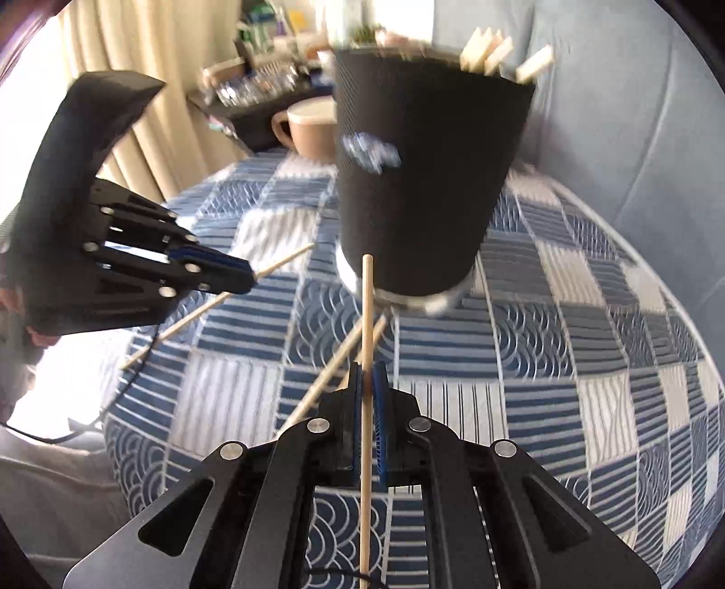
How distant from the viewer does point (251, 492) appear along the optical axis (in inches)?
2.32

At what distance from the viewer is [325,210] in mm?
256

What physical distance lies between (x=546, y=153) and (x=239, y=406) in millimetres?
467

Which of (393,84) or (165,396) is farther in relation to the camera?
(165,396)

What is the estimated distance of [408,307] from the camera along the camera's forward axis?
7.71 inches

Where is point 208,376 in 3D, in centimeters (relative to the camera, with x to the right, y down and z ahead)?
(-10.6, 5.6, 16.7)

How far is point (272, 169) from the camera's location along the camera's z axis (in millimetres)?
314

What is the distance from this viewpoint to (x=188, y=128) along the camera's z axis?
65.1cm

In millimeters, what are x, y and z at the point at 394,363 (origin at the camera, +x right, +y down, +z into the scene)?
(21, 44, 177)

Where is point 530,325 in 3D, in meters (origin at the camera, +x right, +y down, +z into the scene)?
(0.134, 0.024, 0.193)

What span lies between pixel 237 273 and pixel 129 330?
13.9 centimetres

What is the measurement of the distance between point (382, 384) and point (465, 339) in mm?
107

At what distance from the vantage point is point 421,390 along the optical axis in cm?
16.6

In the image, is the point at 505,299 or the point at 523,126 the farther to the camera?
the point at 505,299

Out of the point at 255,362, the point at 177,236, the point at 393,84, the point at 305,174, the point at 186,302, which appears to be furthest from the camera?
the point at 305,174

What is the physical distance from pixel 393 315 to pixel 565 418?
0.502ft

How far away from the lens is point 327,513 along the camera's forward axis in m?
0.12

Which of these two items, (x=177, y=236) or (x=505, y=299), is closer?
(x=177, y=236)

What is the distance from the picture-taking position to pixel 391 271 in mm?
176

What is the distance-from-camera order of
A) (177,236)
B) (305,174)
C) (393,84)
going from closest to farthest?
(393,84)
(177,236)
(305,174)

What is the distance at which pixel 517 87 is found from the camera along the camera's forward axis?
0.258 ft

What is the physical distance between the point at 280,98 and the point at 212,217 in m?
0.21

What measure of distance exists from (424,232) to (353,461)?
115 mm
